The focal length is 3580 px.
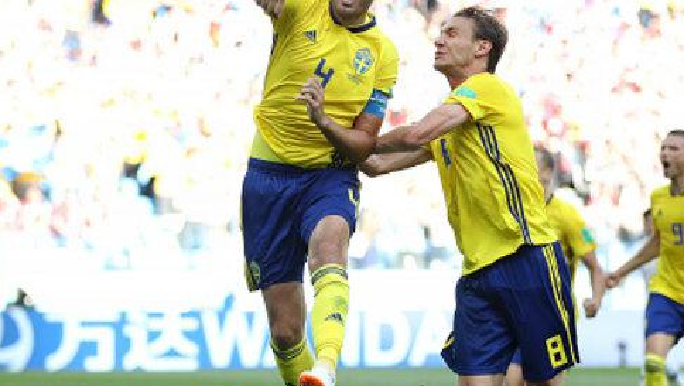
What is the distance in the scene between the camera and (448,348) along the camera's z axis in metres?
15.2

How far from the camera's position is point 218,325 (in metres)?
51.6

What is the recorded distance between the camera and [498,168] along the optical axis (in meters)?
14.5

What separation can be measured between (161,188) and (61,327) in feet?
15.0

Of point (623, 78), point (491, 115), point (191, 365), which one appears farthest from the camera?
point (623, 78)

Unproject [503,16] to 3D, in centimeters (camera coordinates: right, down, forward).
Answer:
(274, -299, 6063)

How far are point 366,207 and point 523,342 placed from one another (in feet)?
135

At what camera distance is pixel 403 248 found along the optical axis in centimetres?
5489

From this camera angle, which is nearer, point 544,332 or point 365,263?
point 544,332

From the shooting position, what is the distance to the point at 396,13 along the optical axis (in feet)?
198

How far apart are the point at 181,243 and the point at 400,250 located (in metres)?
3.34

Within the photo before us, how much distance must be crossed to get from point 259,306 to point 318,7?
118ft

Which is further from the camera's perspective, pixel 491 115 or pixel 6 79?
pixel 6 79

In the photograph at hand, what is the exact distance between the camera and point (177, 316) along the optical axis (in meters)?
51.1

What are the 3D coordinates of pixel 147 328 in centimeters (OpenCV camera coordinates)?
(-277, 194, 5111)

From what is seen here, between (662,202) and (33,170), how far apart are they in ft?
106

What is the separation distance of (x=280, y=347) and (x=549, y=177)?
21.1ft

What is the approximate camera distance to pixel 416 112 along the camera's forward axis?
194ft

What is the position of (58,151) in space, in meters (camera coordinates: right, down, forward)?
(-4.38, -0.63, 55.41)

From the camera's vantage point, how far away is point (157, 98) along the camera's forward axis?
57650 millimetres

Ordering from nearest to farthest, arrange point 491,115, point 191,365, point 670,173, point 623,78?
1. point 491,115
2. point 670,173
3. point 191,365
4. point 623,78

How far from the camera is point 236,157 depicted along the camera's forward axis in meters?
57.3

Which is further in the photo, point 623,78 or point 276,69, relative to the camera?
point 623,78
